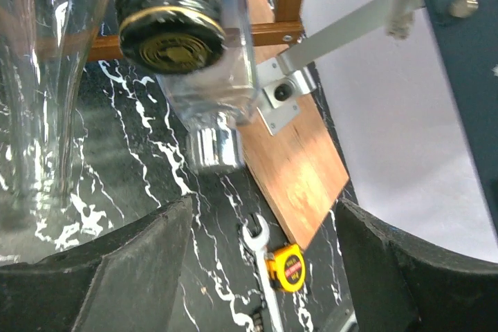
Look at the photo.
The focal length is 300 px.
Input: In a left-to-right scan of the image, is the black-and-gold cap at pixel (169, 38) met after or before the midpoint?
Output: before
Input: If pixels are streamed from the bottom row upward, does the silver cap at pixel (214, 149) arrive after the black-and-gold cap at pixel (169, 38)?
Output: no
Input: Scanning this photo from bottom to top, which do you reach first, the black-and-gold cap at pixel (169, 38) or the silver cap at pixel (214, 149)?
Output: the silver cap
